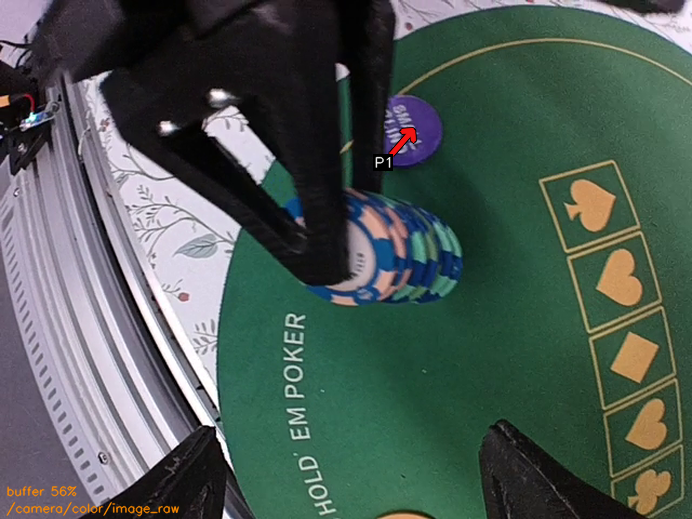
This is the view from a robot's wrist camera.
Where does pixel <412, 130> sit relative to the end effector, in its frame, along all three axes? Right by 3.5 centimeters, up by 6.8 centimeters, forward by 14.6 centimeters.
